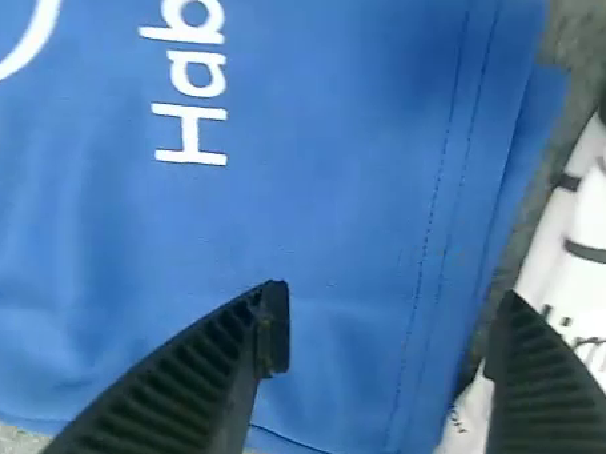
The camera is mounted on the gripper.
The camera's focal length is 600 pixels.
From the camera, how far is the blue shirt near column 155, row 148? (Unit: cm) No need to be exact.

17

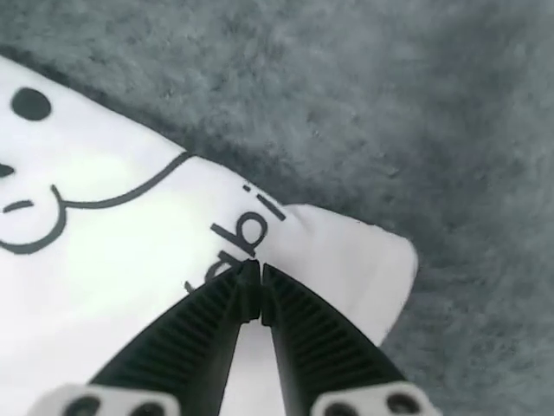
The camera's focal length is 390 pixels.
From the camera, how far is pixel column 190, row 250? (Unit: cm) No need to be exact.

14

